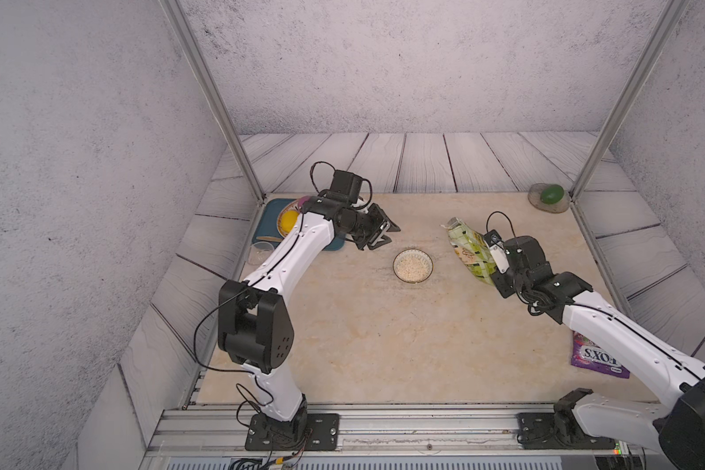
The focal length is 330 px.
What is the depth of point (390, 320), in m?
0.924
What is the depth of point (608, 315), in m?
0.514
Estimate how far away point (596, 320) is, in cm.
51.4
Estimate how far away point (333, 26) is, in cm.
84.5
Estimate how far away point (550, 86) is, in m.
0.962
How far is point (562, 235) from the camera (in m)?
1.116
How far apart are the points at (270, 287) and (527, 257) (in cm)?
44.5
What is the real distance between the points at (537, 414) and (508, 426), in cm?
7.1
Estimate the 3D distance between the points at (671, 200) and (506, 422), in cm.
67.8
